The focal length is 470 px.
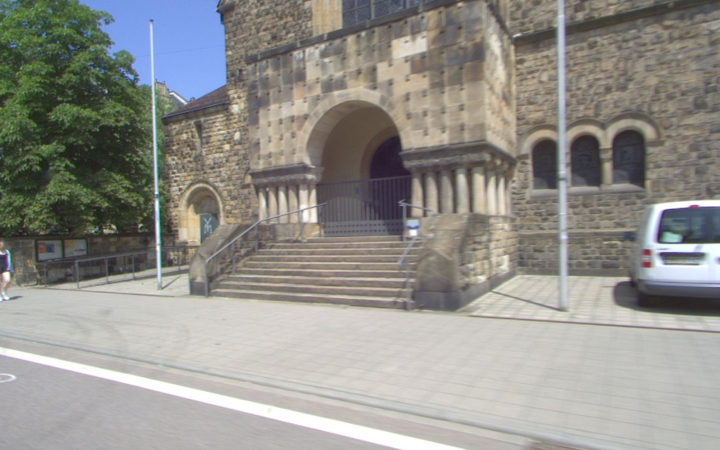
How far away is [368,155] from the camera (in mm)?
16010

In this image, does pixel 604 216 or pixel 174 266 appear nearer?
pixel 604 216

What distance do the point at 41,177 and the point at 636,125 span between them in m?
19.0

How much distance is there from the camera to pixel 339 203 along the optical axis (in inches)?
649

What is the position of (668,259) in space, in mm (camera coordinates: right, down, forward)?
(5118, 555, 7988)

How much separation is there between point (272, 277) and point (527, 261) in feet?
24.6

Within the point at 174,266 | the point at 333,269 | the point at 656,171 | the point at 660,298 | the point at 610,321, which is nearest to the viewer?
the point at 610,321

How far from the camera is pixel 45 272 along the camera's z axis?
54.1 ft

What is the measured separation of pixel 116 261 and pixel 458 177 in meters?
14.9

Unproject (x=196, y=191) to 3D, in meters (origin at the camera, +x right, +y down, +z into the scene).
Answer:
(-7.52, -1.46, 21.09)

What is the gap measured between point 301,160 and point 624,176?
900 centimetres

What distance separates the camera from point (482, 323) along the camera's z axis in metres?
7.88

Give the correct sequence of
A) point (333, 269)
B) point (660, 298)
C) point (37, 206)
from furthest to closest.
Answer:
point (37, 206), point (333, 269), point (660, 298)

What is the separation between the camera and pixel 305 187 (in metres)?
13.8

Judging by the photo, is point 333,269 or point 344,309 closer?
point 344,309

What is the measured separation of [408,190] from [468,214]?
82.3 inches

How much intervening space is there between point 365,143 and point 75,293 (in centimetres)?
1018

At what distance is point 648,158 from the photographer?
41.5 feet

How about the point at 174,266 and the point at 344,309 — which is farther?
the point at 174,266

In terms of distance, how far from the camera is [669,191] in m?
12.4

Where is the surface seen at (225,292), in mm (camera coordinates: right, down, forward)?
(-3436, 1643, 11655)

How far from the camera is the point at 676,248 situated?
7939 millimetres

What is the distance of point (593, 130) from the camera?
13.3m
